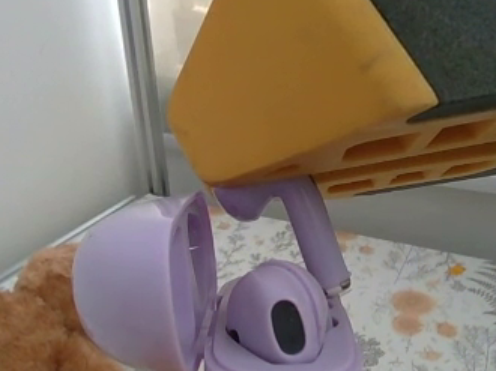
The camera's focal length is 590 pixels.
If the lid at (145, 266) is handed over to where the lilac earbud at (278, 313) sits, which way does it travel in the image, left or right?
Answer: Right
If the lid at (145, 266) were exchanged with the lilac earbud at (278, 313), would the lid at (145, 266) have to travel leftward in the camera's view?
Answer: No
